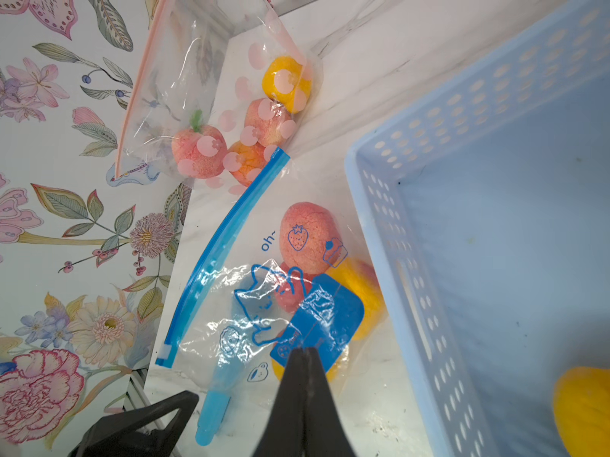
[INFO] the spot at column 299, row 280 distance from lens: 21.4 centimetres
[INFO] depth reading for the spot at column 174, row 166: 31.6 centimetres
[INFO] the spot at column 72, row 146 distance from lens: 42.3 centimetres
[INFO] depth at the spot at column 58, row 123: 40.5 centimetres
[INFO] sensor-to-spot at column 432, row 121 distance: 19.5 centimetres
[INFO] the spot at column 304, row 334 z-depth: 20.8 centimetres
